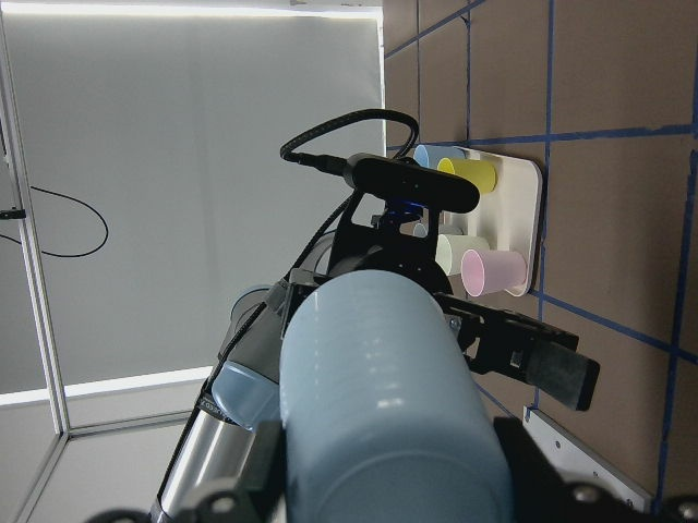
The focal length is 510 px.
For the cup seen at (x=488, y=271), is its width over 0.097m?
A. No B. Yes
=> A
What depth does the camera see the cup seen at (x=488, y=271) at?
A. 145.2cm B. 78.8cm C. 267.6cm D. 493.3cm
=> B
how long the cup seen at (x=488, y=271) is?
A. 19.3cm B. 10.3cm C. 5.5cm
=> B
